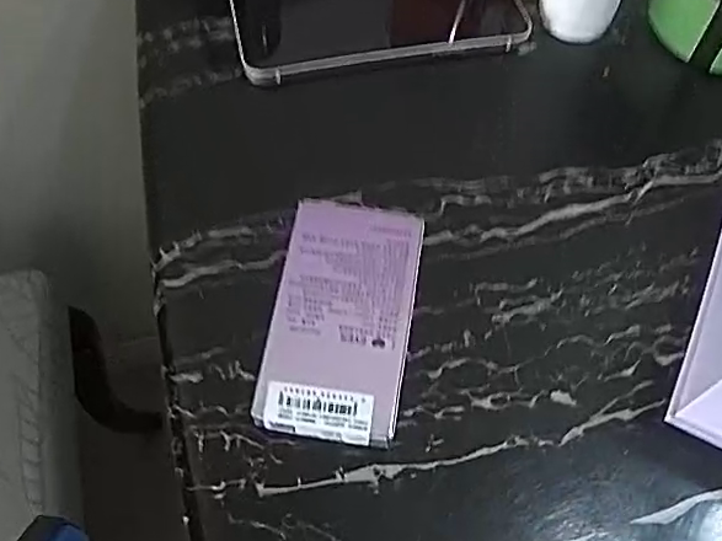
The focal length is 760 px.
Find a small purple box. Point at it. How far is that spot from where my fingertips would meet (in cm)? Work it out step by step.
Where the fingertips would meet: at (392, 500), depth ≈ 13.1 cm
Small purple box: at (332, 368), depth ≈ 26.4 cm
Ahead = object depth - fingertip depth = 26.4 - 13.1 = 13.3 cm
Right of the fingertips ≈ -2.1 cm
Down from the fingertips ≈ -1.2 cm
Total distance = sqrt(ahead^2 + right^2 + down^2) = sqrt(13.3^2 + (-2.1)^2 + (-1.2)^2) = 13.5 cm
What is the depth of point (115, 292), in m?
0.811
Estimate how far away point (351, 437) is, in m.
0.258
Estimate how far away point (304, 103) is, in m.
0.332
